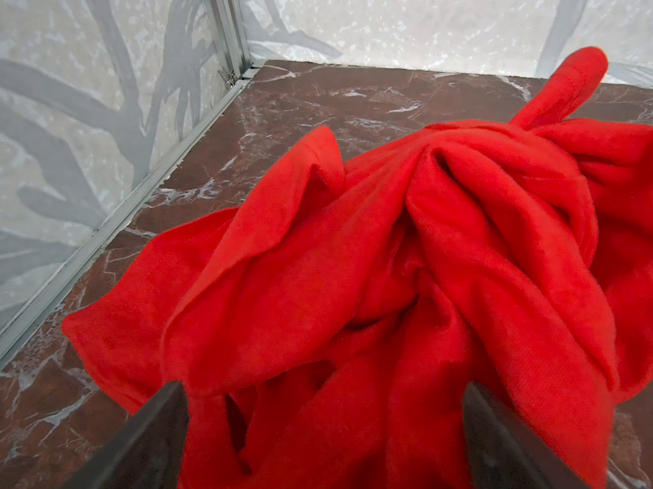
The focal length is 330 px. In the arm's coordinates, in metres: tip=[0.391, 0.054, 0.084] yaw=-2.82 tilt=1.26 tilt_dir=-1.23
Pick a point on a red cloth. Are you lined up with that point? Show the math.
Red cloth: pixel (492, 254)
Where the gripper would land if it went straight down: (337, 465)
Error right in the image: about 0.053 m
Error up in the image: about 0.033 m
Image right, in the arm's axes = (cos(yaw), sin(yaw)) = (cos(-2.82), sin(-2.82)) = (-0.949, -0.316)
Image up, in the arm's axes = (-sin(yaw), cos(yaw)) = (0.316, -0.949)
Move = error right * image right + error up * image up = 0.053 * (-0.949, -0.316) + 0.033 * (0.316, -0.949) = (-0.040, -0.048) m
New position = tip + move = (0.391, 0.054) + (-0.040, -0.048) = (0.351, 0.006) m
Distance to move = sqrt((-0.040)^2 + (-0.048)^2) = 0.062 m
Lined up (within 0.02 m)? 0.062 >= 0.02, so no
